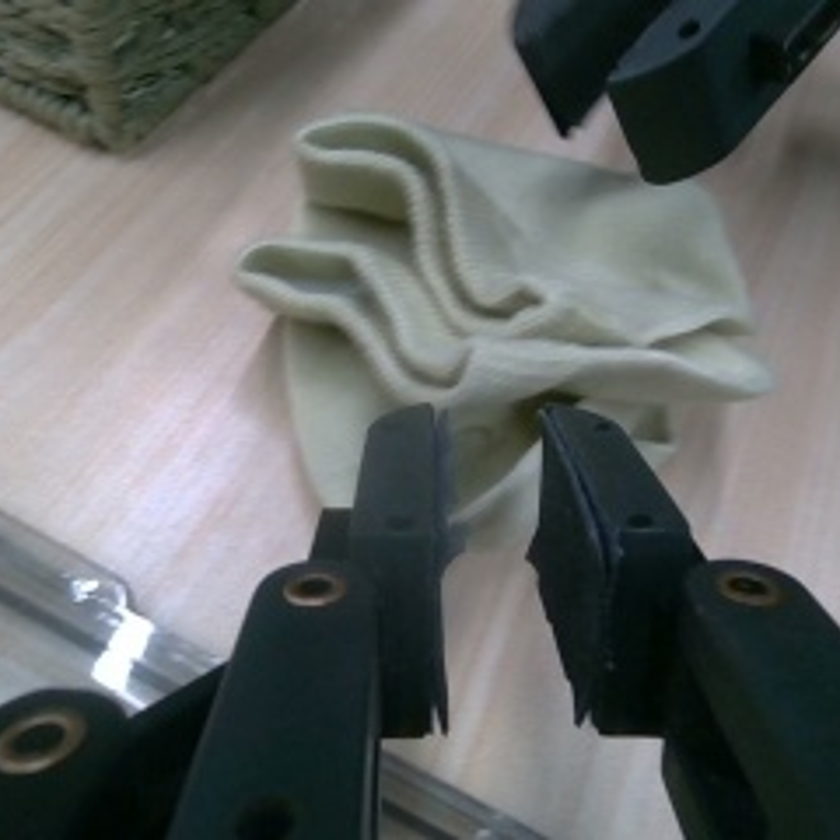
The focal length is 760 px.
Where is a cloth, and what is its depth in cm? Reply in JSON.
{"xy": [491, 281], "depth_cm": 12.4}
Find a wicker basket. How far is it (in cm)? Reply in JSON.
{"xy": [89, 61], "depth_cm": 14.7}
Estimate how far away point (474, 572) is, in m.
0.129
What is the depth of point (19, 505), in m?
0.126
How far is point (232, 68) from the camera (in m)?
0.191
